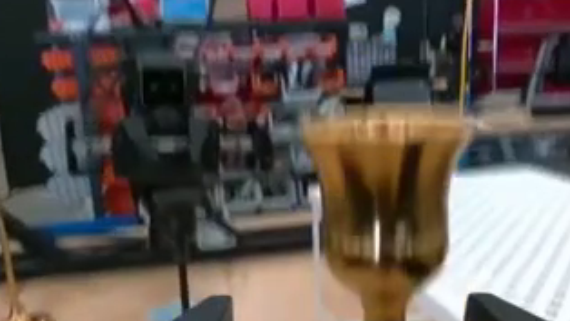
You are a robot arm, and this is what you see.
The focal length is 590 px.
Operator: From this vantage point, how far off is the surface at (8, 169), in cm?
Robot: 399
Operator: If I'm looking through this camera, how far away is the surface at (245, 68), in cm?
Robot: 234
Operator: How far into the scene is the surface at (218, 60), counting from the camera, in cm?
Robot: 232
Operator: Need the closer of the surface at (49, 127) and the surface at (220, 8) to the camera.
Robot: surface at (220, 8)
